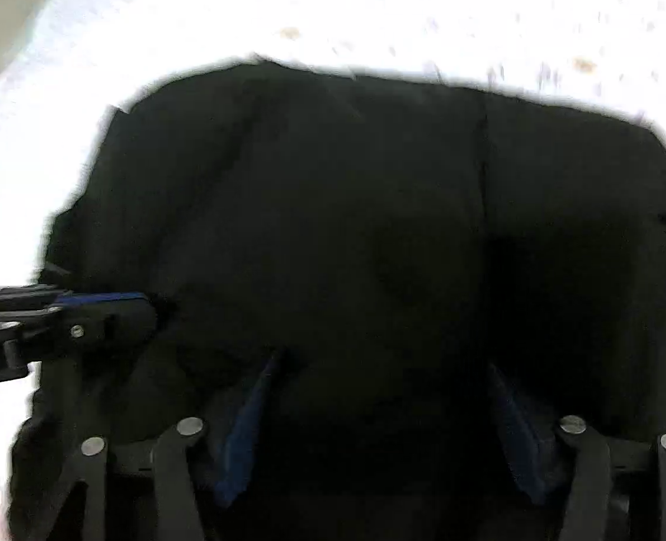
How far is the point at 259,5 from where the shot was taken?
0.920 feet

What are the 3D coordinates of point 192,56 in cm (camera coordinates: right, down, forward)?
(-14.4, -20.3, 29.0)

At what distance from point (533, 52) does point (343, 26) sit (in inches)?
5.76

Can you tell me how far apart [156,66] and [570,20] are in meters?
0.390

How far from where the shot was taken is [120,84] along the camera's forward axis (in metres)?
0.326

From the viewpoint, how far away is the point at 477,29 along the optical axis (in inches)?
8.04

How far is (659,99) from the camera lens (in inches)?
5.92

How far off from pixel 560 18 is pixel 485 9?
6.0 centimetres

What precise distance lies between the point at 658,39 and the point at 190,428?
0.374 m

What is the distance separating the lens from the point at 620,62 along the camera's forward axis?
0.165 meters

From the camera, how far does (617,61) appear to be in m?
0.166

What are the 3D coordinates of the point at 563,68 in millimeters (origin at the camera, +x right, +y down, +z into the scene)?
(149, -137, 179)

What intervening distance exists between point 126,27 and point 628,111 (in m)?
0.585

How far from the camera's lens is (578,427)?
0.069 metres

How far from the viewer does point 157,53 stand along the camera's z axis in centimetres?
31.5

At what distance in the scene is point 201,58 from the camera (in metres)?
0.284

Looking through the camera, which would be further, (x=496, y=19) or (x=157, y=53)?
(x=157, y=53)

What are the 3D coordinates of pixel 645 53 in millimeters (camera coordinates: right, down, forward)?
(226, -166, 158)

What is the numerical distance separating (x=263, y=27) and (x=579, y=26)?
10.41 inches
